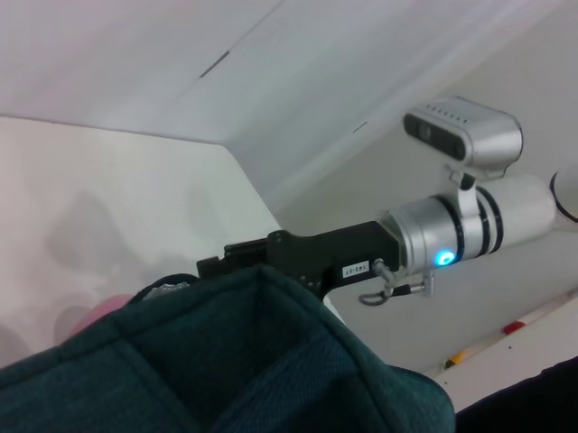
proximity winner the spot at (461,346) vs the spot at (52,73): spot at (52,73)
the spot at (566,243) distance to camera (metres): 1.40
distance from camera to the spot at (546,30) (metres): 1.32
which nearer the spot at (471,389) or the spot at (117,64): spot at (117,64)
